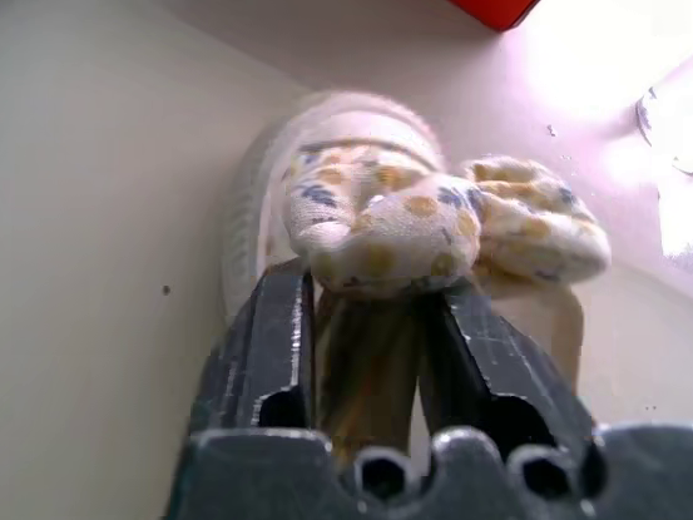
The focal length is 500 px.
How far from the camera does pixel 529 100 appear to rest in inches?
11.18

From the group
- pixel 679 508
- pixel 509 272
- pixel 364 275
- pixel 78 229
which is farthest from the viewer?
pixel 78 229

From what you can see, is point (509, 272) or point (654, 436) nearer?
point (654, 436)

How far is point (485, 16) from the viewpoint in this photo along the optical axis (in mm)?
280

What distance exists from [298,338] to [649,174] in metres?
0.305

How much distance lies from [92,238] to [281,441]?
4.35 inches

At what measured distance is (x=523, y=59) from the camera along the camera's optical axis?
0.300 metres

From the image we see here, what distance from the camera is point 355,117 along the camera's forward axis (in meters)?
0.143

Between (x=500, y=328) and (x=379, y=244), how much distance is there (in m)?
0.021

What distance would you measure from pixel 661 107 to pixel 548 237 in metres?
0.242

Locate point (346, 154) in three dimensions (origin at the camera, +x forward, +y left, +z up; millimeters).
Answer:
(117, 0, 25)

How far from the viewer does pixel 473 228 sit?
8.1 cm

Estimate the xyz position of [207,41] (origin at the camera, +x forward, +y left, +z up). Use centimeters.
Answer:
(19.6, 5.6, 8.8)

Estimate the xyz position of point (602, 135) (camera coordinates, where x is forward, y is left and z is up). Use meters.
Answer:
(0.297, -0.151, 0.074)

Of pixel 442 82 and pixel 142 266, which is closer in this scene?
pixel 142 266

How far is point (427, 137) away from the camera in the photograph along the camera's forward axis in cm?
14.3

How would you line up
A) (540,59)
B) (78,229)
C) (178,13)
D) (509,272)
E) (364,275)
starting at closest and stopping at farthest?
(364,275) < (509,272) < (78,229) < (178,13) < (540,59)

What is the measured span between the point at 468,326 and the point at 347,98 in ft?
0.334

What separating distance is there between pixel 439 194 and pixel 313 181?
0.026 m

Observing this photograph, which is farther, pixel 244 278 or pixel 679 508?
pixel 244 278

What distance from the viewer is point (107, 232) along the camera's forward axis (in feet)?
0.475

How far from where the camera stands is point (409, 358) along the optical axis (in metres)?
0.089

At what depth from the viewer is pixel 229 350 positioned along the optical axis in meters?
0.067
